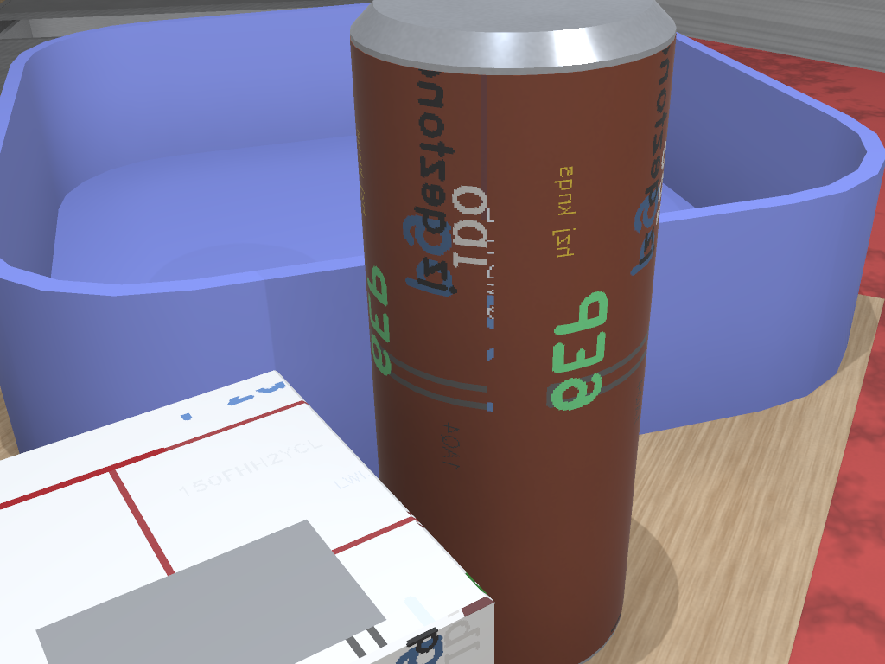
farther of the can near x=514, y=289 and the surface at x=167, y=287 - the surface at x=167, y=287
the surface at x=317, y=139 depth estimate - 49.9 centimetres
camera range gap the surface at x=314, y=0 over the surface at x=374, y=139 - 147.6 centimetres
viewer distance to the surface at x=721, y=197 - 39.4 centimetres
